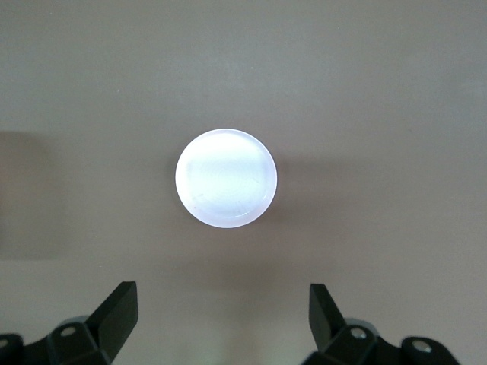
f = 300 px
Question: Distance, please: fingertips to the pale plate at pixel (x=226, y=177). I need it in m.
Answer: Right now, the pale plate at pixel (x=226, y=177) is 0.387 m from the gripper tips.

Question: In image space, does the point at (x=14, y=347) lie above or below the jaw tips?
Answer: In the picture, the point at (x=14, y=347) is below the jaw tips.

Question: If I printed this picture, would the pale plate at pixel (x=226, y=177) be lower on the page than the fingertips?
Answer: No.

